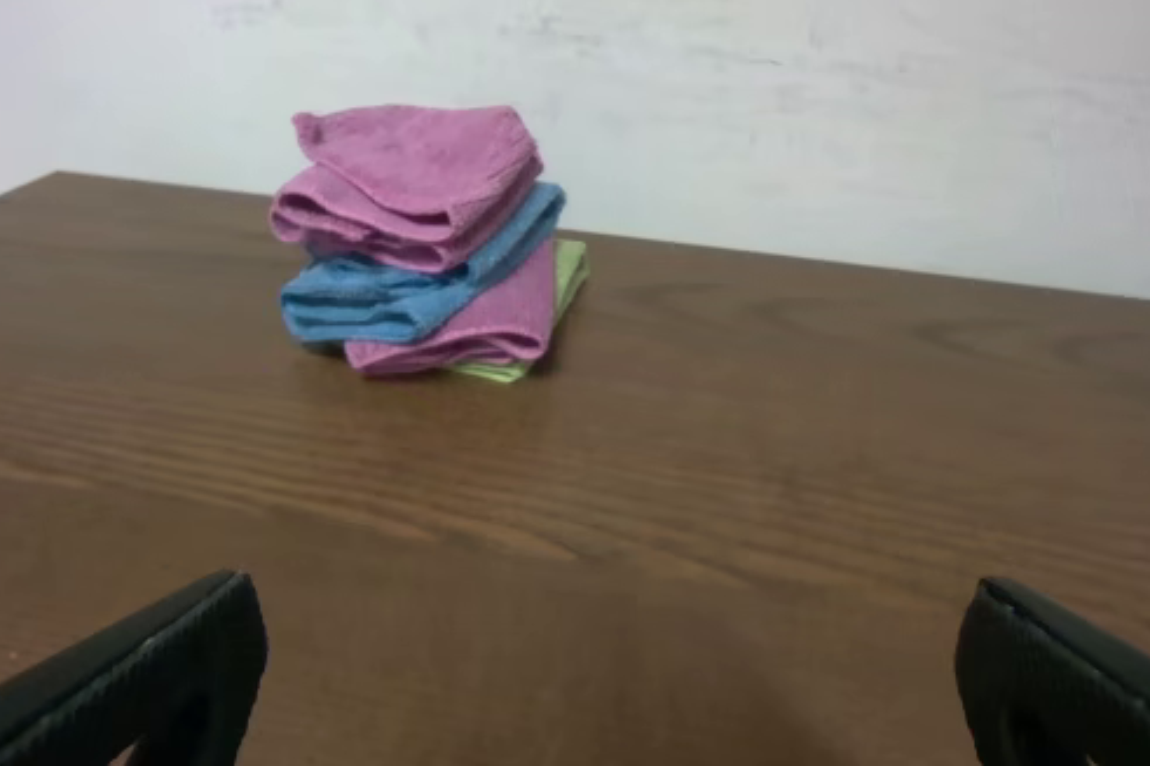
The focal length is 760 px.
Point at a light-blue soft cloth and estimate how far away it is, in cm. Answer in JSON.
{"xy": [352, 298], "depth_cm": 40.5}
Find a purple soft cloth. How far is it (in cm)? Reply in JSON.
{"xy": [497, 331], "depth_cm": 40.8}
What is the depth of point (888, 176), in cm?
60.2
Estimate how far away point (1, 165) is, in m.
0.726
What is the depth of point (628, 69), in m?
0.596
